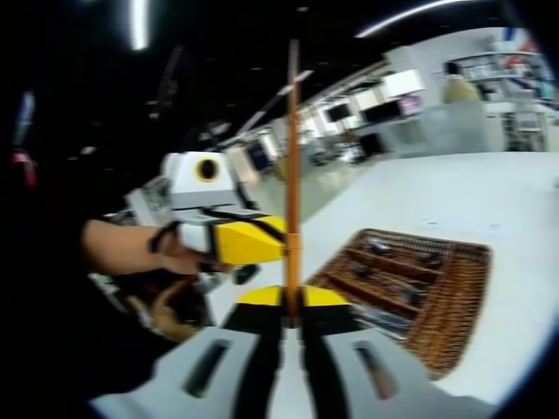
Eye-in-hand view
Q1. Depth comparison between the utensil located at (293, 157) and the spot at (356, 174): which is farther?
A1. the spot at (356, 174)

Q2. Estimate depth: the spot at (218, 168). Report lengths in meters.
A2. 0.20 metres

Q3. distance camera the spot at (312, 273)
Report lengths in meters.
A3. 0.48 metres

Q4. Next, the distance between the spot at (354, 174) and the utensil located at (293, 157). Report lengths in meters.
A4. 4.00 metres

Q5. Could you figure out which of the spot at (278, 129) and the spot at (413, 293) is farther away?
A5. the spot at (278, 129)

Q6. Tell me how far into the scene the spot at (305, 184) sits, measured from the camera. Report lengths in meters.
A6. 4.60 metres

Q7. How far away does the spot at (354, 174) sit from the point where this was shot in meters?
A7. 3.82 metres

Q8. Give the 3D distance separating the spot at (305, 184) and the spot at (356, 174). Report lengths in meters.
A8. 1.37 metres

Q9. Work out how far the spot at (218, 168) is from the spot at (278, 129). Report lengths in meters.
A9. 6.86 metres

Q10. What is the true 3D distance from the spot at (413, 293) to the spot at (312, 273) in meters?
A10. 0.28 metres

